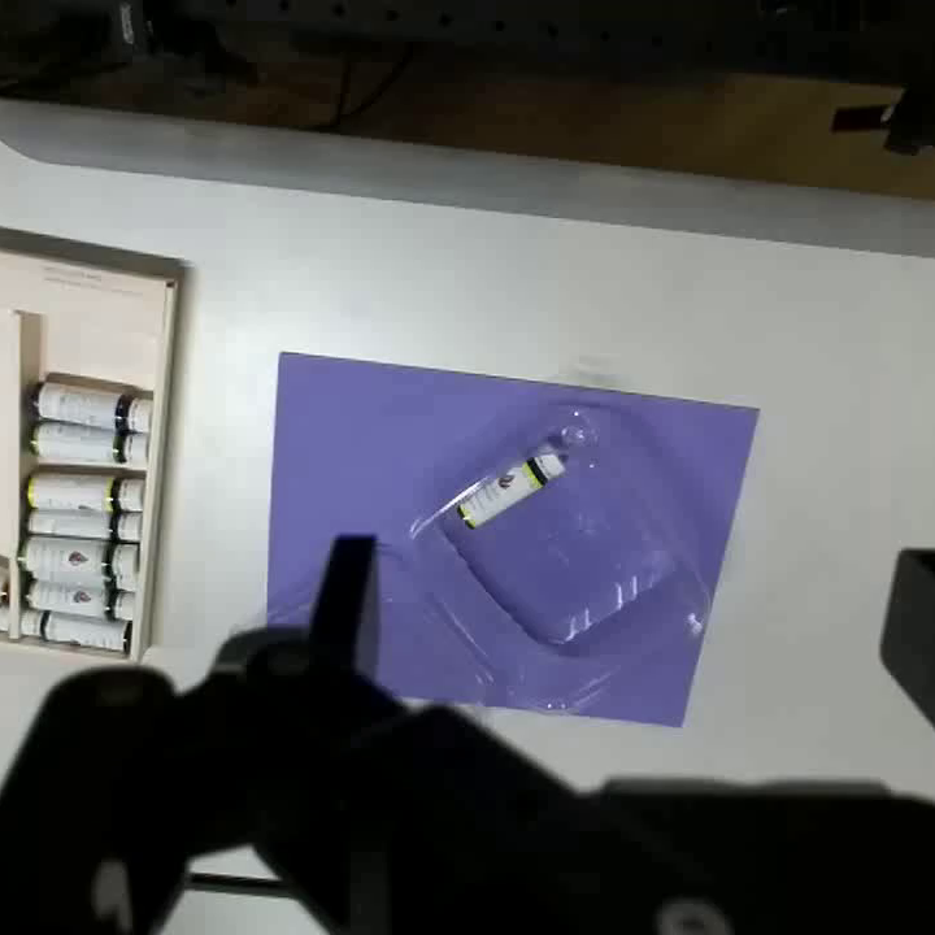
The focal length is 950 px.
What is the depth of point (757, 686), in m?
0.73
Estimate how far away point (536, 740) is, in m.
0.75
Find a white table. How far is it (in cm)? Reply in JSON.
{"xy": [923, 390], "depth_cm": 64.9}
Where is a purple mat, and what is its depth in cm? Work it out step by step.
Pixel: (331, 440)
Edge pixels: (269, 516), (721, 568)
Size in the image = √((721 - 269)² + (568 - 516)²) = 455 px
Real size ≈ 32.9 cm
Distance from the camera = focal length · real size / size in the image = 950 · 32.9 / 455 = 68.7 cm
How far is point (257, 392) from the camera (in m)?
0.65
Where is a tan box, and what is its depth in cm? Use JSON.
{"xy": [92, 269], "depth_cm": 59.8}
